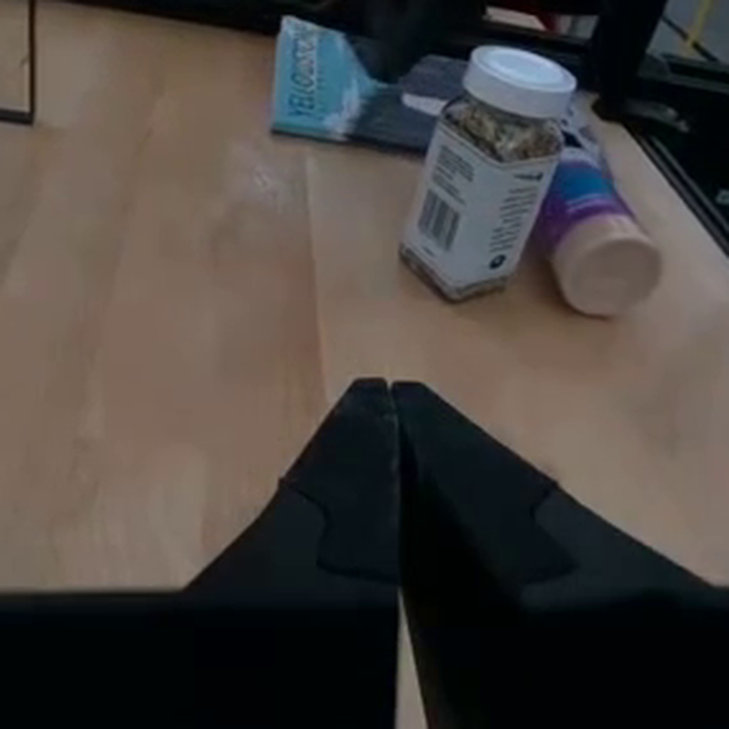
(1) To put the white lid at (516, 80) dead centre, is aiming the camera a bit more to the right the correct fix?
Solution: yes
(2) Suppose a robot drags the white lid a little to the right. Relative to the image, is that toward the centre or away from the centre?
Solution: away from the centre
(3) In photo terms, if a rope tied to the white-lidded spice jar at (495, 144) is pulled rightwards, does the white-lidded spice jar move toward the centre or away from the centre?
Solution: away from the centre
